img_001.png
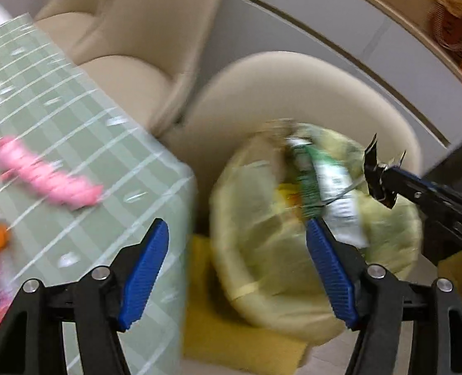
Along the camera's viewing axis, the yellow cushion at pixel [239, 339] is 39.7cm out.
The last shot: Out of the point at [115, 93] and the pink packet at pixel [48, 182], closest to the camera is the pink packet at pixel [48, 182].
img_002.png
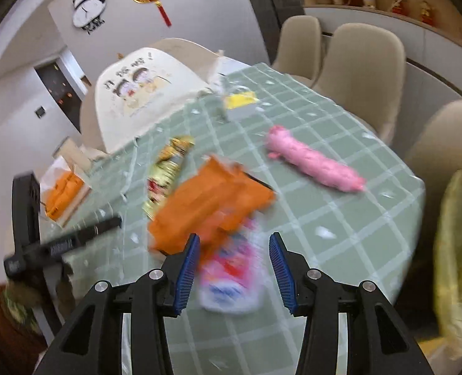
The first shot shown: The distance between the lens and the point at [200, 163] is 34.7cm.
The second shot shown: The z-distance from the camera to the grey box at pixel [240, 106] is 33.8cm.
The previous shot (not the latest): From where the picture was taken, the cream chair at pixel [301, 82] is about 29.4cm away.
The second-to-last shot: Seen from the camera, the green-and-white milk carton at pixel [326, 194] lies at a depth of 26.3cm.
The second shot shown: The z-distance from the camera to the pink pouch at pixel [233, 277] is 17.4cm.
